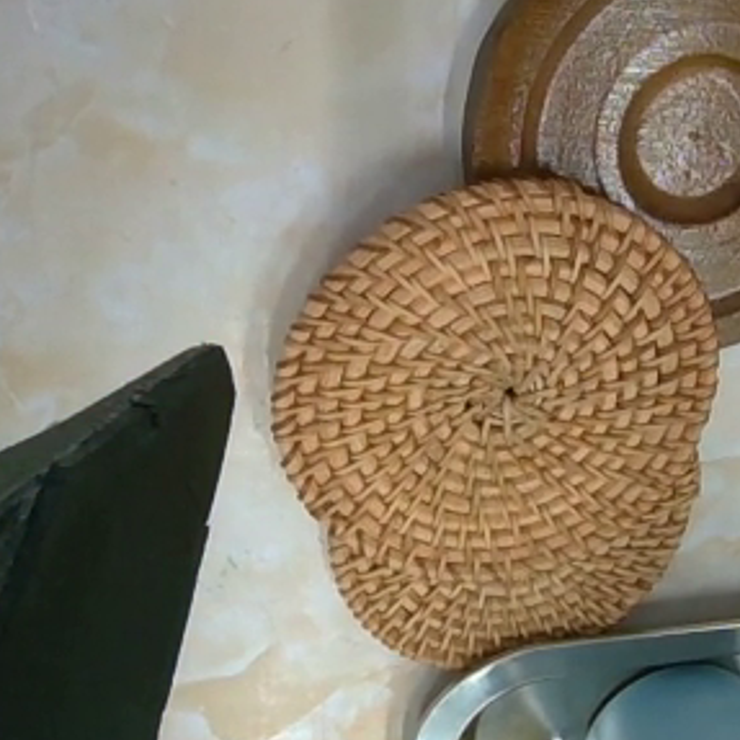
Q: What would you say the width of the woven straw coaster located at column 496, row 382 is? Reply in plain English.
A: The woven straw coaster located at column 496, row 382 measures 106 mm across.
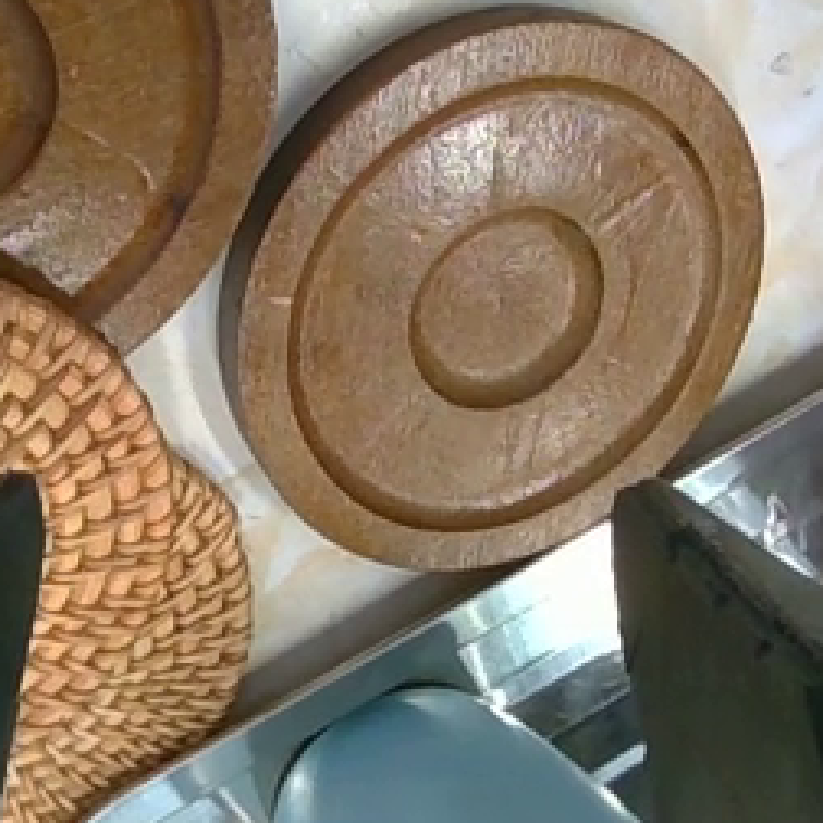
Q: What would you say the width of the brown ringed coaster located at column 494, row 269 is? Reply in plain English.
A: The brown ringed coaster located at column 494, row 269 measures 107 mm across.
